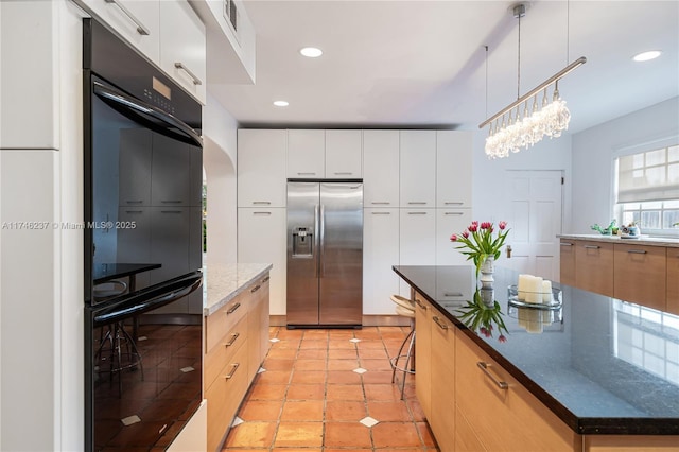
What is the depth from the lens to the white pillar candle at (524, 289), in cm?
164.1
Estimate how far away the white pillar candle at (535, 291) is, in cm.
159.5
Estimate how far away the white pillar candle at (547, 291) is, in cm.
158.5
